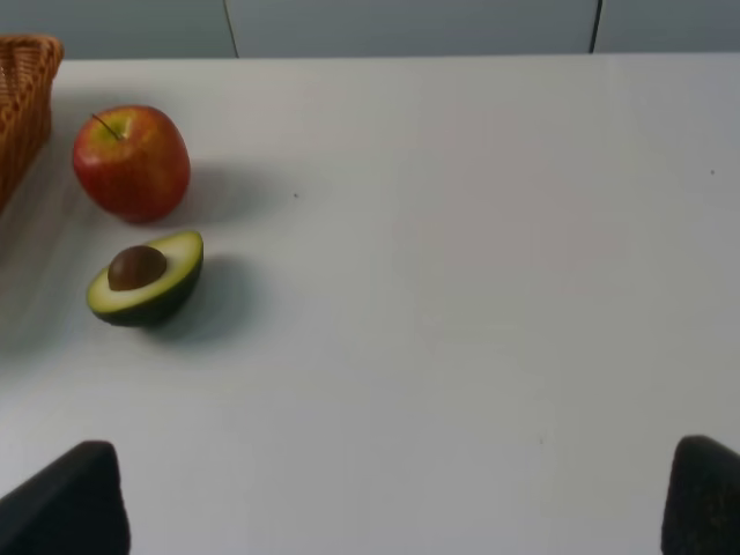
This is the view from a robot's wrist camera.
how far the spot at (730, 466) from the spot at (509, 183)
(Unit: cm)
About 44.8 centimetres, straight-line.
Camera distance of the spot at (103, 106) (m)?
Estimated at 0.637 metres.
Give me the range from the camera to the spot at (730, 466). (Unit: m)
Around 0.102 metres.
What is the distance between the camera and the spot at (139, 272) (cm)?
About 43.8 centimetres from the camera.
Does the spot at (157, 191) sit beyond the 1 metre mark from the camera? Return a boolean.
False
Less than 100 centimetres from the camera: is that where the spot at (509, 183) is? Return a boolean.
True
